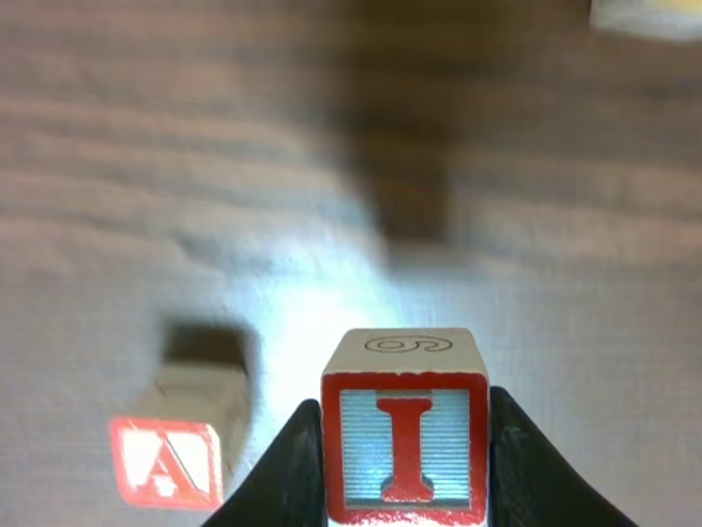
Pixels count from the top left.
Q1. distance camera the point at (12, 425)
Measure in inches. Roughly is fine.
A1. 7 inches

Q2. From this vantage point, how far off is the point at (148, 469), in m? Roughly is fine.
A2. 0.14 metres

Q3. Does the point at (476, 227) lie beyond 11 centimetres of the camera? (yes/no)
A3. Yes

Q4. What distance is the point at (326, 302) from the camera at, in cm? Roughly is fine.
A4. 15 centimetres

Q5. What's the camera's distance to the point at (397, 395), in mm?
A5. 83 millimetres

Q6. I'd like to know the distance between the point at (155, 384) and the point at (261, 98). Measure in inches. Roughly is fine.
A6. 4 inches

